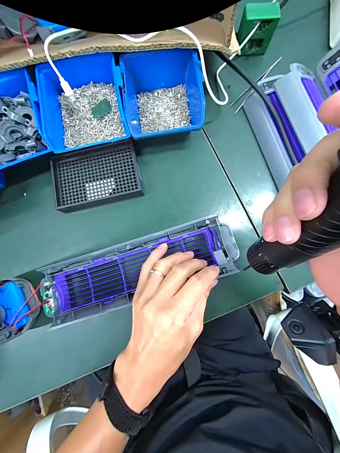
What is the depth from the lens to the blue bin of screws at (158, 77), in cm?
27.5
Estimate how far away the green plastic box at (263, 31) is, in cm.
29.1
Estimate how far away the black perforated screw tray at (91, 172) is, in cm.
28.8
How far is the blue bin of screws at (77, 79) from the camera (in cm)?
27.2
